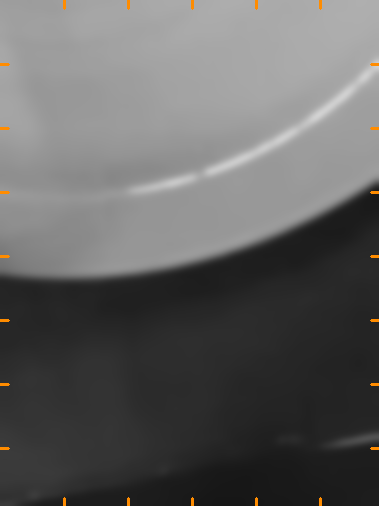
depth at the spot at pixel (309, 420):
5.4 in.
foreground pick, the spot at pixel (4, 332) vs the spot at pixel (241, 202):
The spot at pixel (241, 202).
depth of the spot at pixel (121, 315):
5.3 in.
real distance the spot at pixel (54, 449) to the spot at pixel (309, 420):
2.3 in.
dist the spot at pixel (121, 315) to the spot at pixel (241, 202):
1.5 in.
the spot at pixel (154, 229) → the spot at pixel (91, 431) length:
2.1 in.
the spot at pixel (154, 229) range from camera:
4.6 in.
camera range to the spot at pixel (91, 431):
5.5 in.
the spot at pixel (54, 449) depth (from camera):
5.6 in.
